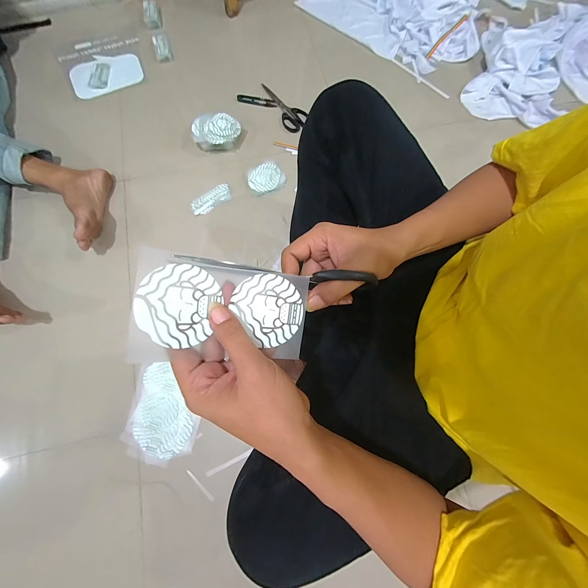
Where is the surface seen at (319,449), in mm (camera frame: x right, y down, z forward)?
(21, 128, 214)

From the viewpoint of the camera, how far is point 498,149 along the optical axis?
331mm

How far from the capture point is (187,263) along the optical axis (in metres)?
0.219

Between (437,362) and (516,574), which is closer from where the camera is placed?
(516,574)

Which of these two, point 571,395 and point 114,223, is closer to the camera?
point 571,395

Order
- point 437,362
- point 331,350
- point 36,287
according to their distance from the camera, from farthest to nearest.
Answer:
point 36,287, point 331,350, point 437,362

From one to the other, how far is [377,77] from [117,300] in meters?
0.955

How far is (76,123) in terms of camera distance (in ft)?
2.354

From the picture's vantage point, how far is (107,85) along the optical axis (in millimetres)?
742

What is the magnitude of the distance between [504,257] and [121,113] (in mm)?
974

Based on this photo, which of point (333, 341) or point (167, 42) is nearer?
point (333, 341)

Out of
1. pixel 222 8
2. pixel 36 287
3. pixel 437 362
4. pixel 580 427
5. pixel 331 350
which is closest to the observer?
pixel 580 427

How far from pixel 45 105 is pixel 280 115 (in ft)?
2.037

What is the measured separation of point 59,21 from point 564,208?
4.517 feet

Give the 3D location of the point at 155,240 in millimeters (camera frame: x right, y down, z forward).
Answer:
(-331, -129, 625)

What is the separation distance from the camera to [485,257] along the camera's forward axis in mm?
324

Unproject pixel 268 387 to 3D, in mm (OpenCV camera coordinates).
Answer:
(-20, 73, 202)

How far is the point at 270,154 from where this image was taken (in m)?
0.699

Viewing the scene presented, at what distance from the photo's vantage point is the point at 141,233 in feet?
2.081

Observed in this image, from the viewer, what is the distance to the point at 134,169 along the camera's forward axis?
2.249 ft

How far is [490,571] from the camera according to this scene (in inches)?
8.21

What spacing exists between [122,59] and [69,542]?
1.150 metres

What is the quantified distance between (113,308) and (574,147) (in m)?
0.779
